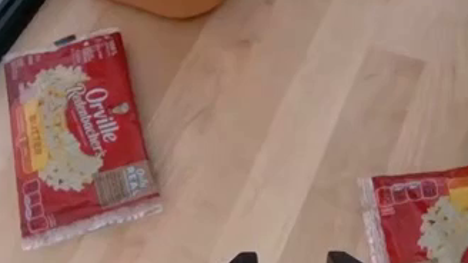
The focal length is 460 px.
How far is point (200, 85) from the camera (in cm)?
38.1
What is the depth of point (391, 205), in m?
0.317
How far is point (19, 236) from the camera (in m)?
0.344
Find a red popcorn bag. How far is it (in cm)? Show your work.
Location: (83, 170)
Endpoints: (14, 151), (139, 122)
Size in the image = sqrt((139 - 14)^2 + (151 - 122)^2) = 128 px
Actual size: about 10.0 cm
Depth = focal length * actual size / size in the image = 460 * 10.0 / 128 = 35.9 cm
